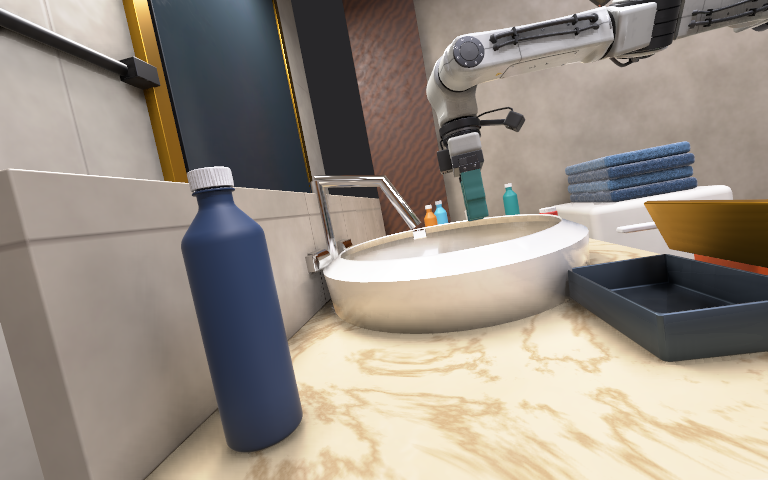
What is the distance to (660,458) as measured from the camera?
0.213 meters

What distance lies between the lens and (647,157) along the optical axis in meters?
1.320

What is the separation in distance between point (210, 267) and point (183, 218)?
0.136 m

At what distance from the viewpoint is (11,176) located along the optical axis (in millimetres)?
229

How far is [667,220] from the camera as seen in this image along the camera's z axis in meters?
0.459

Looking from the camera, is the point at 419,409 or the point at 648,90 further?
the point at 648,90

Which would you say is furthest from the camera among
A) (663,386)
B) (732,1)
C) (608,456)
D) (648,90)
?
(648,90)

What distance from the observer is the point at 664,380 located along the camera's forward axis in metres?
0.287

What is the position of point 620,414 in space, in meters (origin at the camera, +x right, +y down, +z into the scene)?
(0.173, 0.128, 0.257)

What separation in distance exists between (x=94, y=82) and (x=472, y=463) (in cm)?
84.1

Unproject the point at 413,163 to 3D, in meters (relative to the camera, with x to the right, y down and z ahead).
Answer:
(0.153, -0.397, 1.821)

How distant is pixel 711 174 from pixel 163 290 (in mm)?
2310

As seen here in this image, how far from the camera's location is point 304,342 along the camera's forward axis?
0.548 metres

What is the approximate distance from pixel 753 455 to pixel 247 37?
153.0cm

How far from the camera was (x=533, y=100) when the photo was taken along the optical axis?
5.868 ft

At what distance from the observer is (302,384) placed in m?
0.403

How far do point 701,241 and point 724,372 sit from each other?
0.659 feet

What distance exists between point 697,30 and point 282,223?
77.5 cm

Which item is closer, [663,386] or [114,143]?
[663,386]

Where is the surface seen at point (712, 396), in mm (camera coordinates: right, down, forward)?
(242, 115, 258)

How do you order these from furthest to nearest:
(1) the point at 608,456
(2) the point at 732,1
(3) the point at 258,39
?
1. (3) the point at 258,39
2. (2) the point at 732,1
3. (1) the point at 608,456

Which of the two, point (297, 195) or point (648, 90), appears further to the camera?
point (648, 90)

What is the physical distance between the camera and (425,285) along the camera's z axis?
0.471 m
